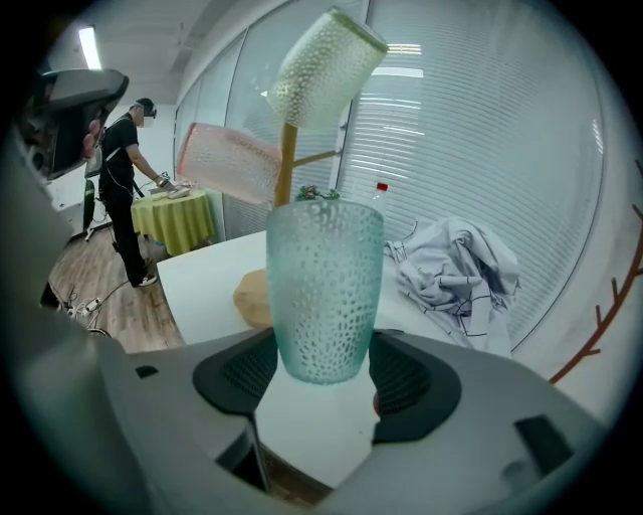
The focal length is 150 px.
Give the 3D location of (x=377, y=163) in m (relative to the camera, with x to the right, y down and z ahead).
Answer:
(0.197, -0.326, 0.479)

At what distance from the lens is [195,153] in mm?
94

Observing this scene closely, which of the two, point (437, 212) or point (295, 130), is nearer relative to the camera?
point (295, 130)

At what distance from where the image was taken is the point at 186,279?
24.2 centimetres

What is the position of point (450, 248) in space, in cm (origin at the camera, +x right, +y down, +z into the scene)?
(32.2, -1.3, 31.4)

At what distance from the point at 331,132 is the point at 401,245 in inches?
20.42

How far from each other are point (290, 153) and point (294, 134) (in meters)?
0.02

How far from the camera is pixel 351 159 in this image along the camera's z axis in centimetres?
52.2

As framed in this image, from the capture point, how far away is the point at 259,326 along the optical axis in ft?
0.64

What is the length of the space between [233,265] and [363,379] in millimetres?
328

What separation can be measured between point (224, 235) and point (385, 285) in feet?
5.10

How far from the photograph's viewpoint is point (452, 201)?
1.261 feet

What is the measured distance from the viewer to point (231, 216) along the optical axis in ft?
3.84

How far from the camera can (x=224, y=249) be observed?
14.36 inches

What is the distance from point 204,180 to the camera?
0.12 m

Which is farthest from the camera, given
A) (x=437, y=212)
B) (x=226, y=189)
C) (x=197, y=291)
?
(x=437, y=212)

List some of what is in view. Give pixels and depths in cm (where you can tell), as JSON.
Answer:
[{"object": "teal cup", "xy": [325, 286]}, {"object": "person", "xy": [125, 191]}, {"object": "tree", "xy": [285, 162], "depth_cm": 16.2}]
